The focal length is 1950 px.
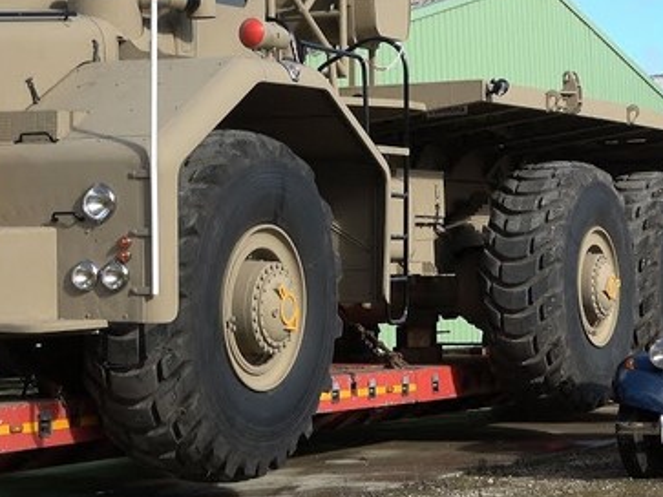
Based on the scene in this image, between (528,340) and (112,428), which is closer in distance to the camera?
(112,428)

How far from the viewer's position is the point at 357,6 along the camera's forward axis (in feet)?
37.4

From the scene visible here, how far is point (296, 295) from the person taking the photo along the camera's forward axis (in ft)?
31.0

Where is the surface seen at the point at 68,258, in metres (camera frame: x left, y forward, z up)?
(1.11, 8.24, -0.04)

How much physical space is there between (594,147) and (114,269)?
675cm

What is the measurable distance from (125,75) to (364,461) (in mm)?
4049

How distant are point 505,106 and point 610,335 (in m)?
1.86

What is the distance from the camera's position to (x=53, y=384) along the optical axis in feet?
29.6

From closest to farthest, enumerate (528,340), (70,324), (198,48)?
(70,324) → (198,48) → (528,340)

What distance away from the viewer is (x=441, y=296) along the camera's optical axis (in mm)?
12150

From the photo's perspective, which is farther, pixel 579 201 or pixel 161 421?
pixel 579 201

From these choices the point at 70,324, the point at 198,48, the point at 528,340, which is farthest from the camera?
the point at 528,340

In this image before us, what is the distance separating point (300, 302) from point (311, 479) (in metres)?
1.86

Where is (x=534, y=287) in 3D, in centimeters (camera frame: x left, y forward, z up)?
(-122, 1171, -24)

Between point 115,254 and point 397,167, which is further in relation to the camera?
point 397,167

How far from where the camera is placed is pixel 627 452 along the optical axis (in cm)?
1056

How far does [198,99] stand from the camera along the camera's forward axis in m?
8.55

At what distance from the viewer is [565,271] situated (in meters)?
11.9

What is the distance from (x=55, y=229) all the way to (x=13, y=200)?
24 cm

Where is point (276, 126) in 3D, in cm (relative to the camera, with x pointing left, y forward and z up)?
(28, 997, 62)

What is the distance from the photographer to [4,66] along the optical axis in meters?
8.66

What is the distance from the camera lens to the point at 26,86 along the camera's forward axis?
28.7 ft

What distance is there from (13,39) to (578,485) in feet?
12.4
